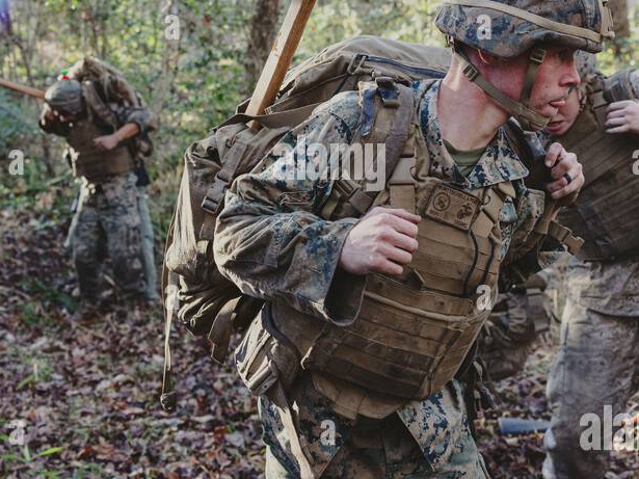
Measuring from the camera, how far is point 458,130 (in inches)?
102

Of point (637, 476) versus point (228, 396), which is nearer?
point (637, 476)

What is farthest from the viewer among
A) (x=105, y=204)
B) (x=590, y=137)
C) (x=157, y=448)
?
(x=105, y=204)

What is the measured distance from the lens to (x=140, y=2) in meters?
12.3

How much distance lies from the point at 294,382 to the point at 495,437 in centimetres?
308

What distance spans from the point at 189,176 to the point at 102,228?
5571 mm

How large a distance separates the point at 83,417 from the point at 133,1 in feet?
25.0

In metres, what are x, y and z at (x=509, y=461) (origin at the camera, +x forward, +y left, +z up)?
(5.22, -1.08, -1.26)

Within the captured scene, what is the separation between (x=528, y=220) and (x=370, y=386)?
0.70 metres

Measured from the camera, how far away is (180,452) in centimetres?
562

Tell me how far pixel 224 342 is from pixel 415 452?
674mm

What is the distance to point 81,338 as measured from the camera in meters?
7.74

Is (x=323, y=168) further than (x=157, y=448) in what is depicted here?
No

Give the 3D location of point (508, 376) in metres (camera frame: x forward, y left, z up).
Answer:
(5.71, -1.18, -0.85)

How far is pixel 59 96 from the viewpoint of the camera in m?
7.61

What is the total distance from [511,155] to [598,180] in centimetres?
140

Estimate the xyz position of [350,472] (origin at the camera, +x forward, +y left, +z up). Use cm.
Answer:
(272, -9, -69)

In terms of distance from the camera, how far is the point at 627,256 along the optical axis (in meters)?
4.05

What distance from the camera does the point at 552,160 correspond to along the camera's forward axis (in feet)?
8.91

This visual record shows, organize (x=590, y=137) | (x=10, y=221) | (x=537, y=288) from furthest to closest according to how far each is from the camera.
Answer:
(x=10, y=221), (x=537, y=288), (x=590, y=137)

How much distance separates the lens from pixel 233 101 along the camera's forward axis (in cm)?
929

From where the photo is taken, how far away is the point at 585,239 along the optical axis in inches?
160
